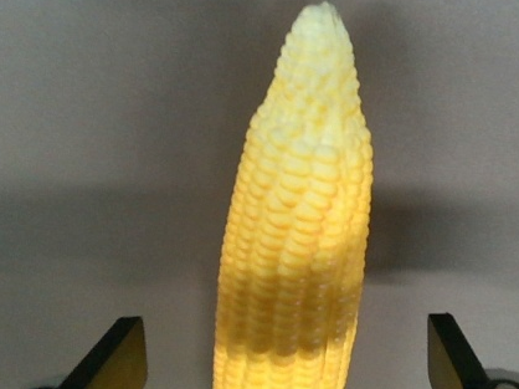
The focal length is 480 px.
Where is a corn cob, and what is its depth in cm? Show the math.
Pixel: (289, 281)
Opposite edges: (229, 218), (366, 234)
Span in pixels = √((366 − 229)² + (234 − 218)²) = 138 px
True span ≈ 3.9 cm
Distance = focal length × true span ÷ span in pixels = 480 × 3.9 ÷ 138 = 13.6 cm
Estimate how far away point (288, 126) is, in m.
0.12
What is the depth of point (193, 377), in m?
0.21
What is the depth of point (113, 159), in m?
0.17
